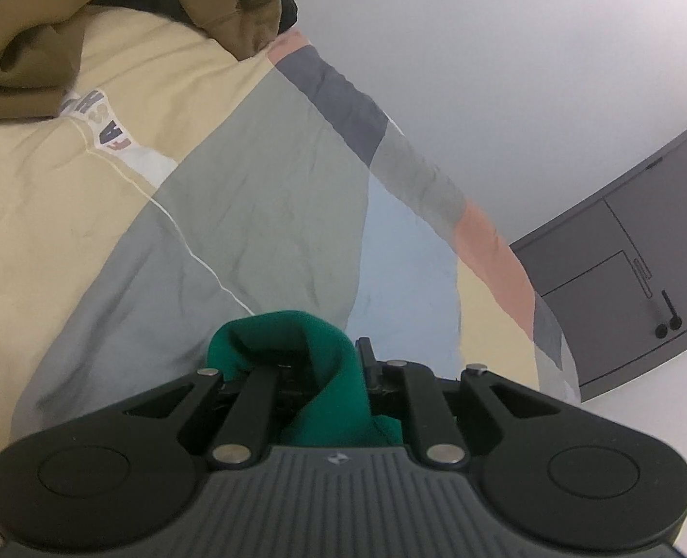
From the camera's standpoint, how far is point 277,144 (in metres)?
0.296

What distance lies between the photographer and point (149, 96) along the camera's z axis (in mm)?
213

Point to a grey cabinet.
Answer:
(641, 268)

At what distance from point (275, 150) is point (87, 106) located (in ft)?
0.528

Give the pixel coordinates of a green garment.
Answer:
(326, 379)

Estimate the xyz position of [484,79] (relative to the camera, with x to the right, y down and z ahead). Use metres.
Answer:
(0.580, -0.818, 1.250)

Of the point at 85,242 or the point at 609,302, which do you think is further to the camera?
the point at 609,302

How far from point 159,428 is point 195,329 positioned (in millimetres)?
118

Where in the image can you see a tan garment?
(50, 30)

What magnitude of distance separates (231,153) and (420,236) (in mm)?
238

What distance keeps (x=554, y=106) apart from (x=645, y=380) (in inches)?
46.31

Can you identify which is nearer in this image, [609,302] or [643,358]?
[643,358]

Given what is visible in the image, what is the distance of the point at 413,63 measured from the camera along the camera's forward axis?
4.120ft

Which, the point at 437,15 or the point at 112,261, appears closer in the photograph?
the point at 112,261

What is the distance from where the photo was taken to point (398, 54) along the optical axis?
1234 millimetres

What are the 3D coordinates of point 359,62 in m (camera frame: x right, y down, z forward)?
(0.064, -0.871, 1.281)

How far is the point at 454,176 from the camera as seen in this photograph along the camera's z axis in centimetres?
160.1

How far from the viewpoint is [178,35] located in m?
0.255

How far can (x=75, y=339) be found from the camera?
0.122 meters

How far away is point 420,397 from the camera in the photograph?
0.085 metres
